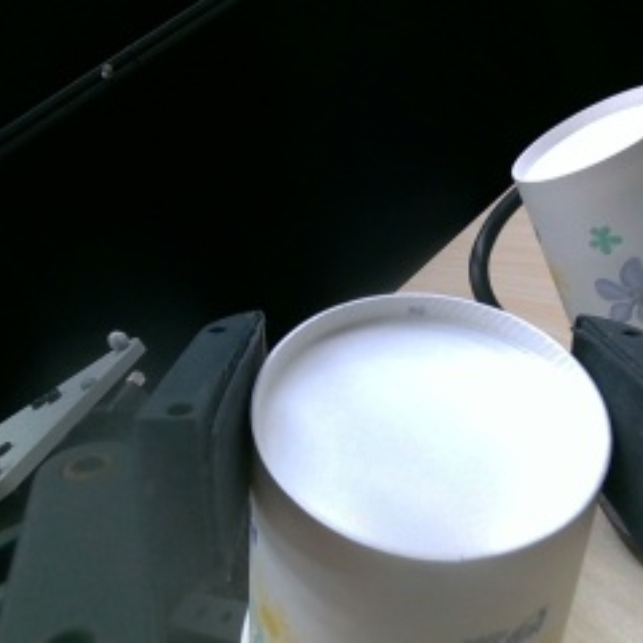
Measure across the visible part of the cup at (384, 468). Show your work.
True span ~ 4.7 cm
Edge pixels: (255, 468), (606, 468)
Apparent span = 606 - 255 = 351 px
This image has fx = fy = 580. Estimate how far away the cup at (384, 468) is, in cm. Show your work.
Depth = focal length * true span / apparent span = 580 * 4.7 / 351 = 7.8 cm
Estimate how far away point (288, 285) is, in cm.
114.1
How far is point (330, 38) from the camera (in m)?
1.059
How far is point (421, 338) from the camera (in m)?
0.103
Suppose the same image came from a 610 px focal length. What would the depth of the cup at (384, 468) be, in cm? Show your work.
Depth = focal length * true span / apparent span = 610 * 4.7 / 351 = 8.2 cm
